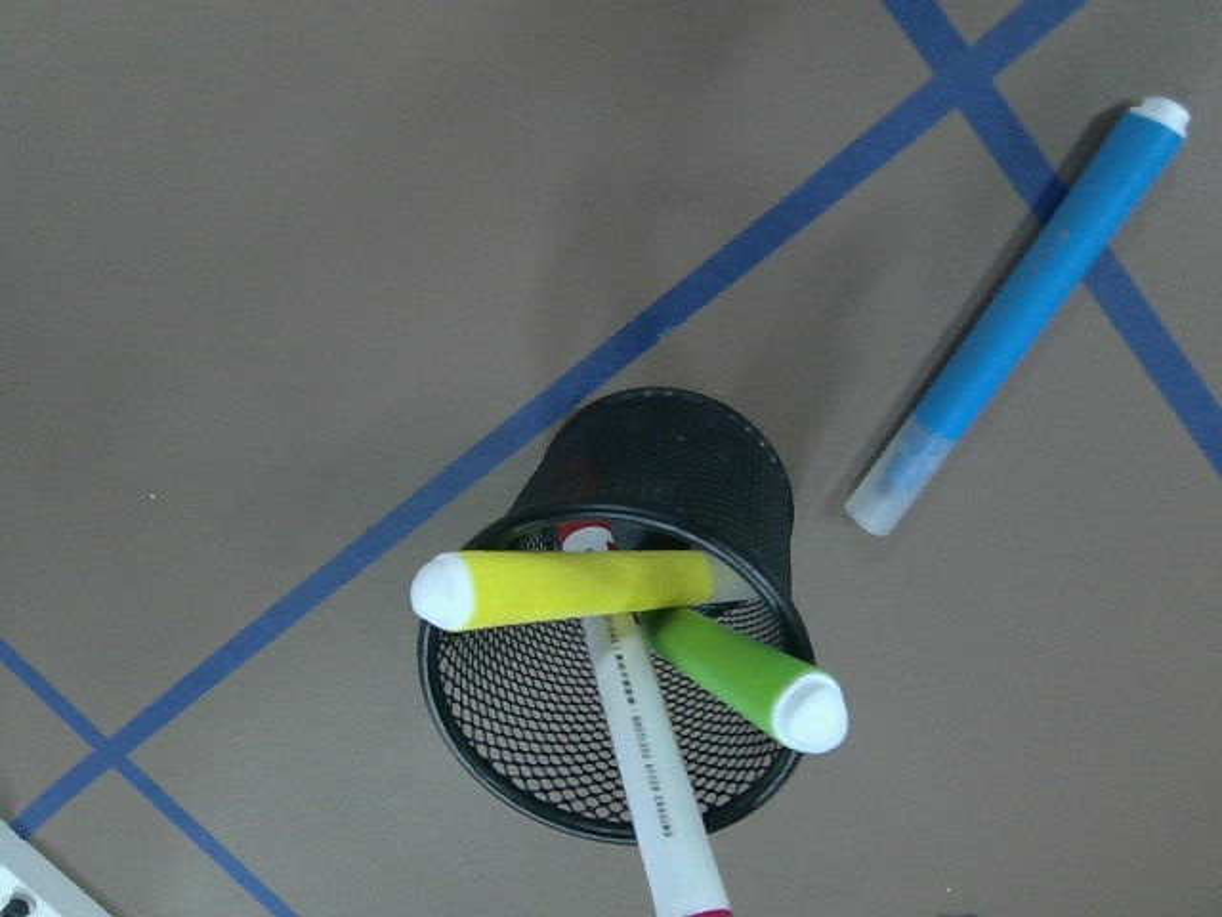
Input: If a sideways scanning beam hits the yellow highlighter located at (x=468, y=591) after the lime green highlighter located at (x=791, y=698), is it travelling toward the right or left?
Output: left
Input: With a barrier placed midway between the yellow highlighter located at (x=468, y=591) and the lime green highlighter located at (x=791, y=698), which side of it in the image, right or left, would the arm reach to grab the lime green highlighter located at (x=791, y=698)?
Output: right
